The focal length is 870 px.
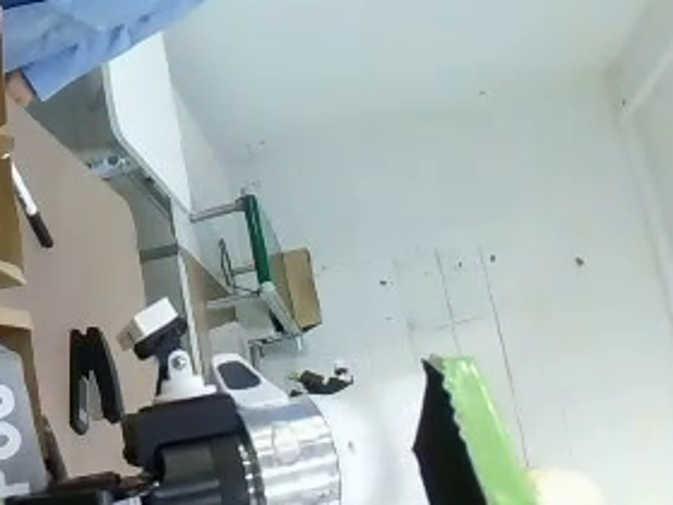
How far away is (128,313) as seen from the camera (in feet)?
3.858

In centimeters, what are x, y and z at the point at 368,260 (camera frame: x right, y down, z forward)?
(15.4, 4.1, 408.7)

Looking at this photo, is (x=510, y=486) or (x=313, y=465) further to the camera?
(x=313, y=465)

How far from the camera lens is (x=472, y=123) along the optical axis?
428.9 cm

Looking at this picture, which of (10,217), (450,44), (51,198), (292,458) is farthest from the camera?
(450,44)

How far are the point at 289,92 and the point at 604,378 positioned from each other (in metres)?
1.981

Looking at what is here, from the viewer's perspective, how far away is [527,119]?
430.0 cm

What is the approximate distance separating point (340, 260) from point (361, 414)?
3546mm

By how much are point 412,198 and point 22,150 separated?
3383 mm

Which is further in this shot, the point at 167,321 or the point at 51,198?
the point at 51,198

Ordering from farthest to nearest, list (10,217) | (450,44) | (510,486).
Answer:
1. (450,44)
2. (10,217)
3. (510,486)

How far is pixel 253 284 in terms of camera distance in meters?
2.541

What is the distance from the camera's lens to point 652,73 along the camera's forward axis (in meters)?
4.059

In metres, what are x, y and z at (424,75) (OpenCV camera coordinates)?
(0.430, -0.827, 4.092)

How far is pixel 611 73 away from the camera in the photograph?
14.325ft

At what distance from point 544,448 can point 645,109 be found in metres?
1.737

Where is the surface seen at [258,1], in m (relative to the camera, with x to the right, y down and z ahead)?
(-0.305, -1.025, 3.457)

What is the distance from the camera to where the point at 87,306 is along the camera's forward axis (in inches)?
39.50

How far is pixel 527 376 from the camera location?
153.66 inches

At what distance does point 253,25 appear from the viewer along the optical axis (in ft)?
11.777

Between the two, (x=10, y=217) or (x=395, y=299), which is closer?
(x=10, y=217)

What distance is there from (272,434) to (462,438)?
0.403m

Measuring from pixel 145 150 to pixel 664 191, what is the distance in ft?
10.436
